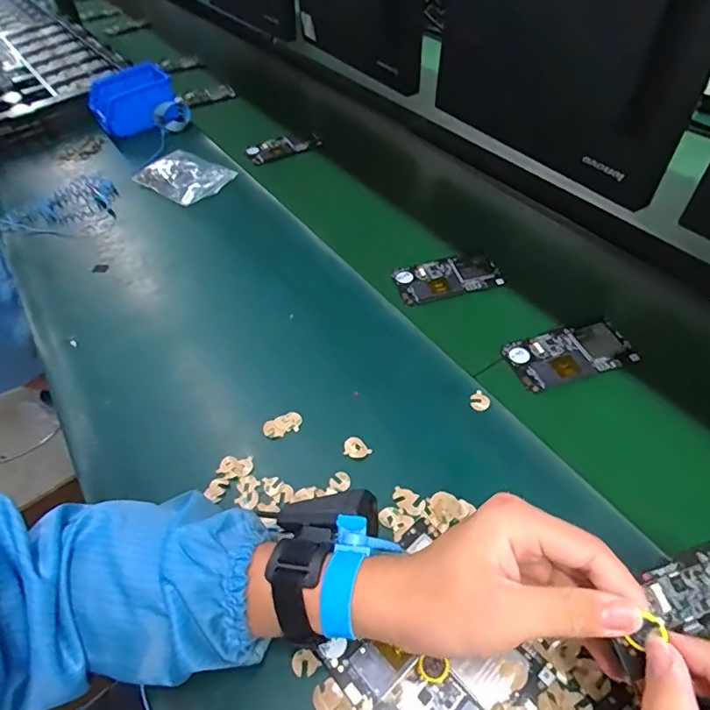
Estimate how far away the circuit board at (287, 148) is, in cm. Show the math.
Endpoints: (247, 157), (318, 136)
Actual size ≈ 12.5 cm
Size in pixels = √((318 − 247)² + (157 − 136)²) = 74 px
Focal length ≈ 500 px
Distance = focal length × actual size / size in pixels = 500 × 12.5 / 74 = 84.5 cm
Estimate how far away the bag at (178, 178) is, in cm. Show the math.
Endpoints: (132, 179), (238, 173)
Actual size ≈ 16.1 cm
Size in pixels = √((238 − 132)² + (179 − 173)²) = 106 px
Distance = focal length × actual size / size in pixels = 500 × 16.1 / 106 = 75.9 cm
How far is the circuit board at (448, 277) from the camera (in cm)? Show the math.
Endpoints: (397, 291), (498, 268)
Actual size ≈ 12.6 cm
Size in pixels = √((498 − 397)² + (291 − 268)²) = 104 px
Distance = focal length × actual size / size in pixels = 500 × 12.6 / 104 = 60.6 cm
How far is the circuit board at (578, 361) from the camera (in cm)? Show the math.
Endpoints: (513, 370), (623, 337)
Actual size ≈ 11.9 cm
Size in pixels = √((623 − 513)² + (370 − 337)²) = 115 px
Distance = focal length × actual size / size in pixels = 500 × 11.9 / 115 = 51.7 cm
